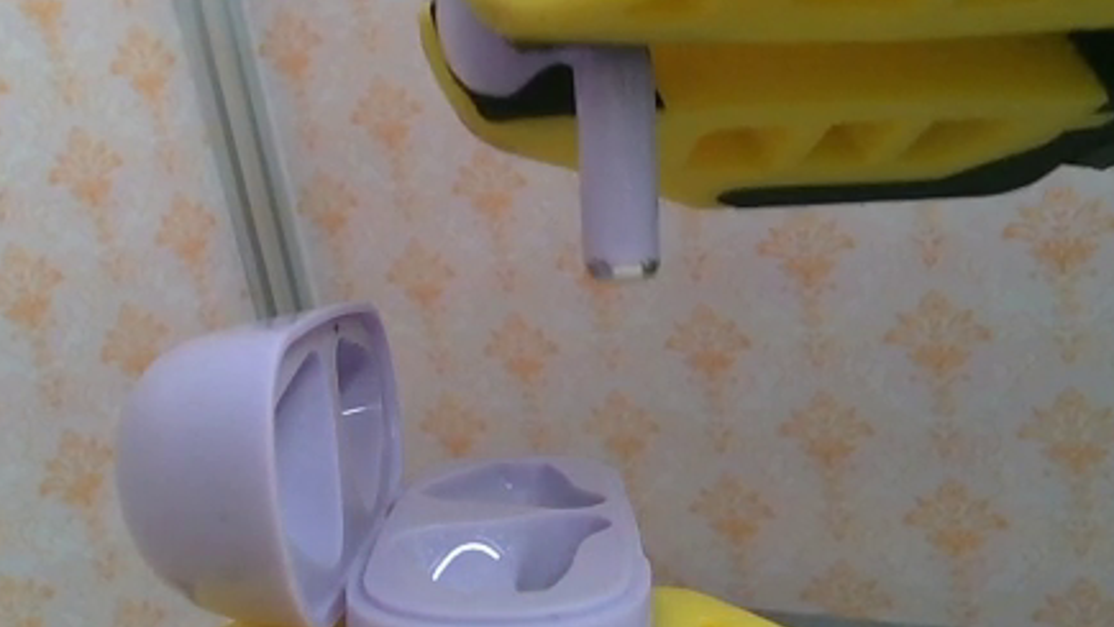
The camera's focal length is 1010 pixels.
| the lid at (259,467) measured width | 0.02 meters |
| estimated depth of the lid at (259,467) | 0.06 meters |
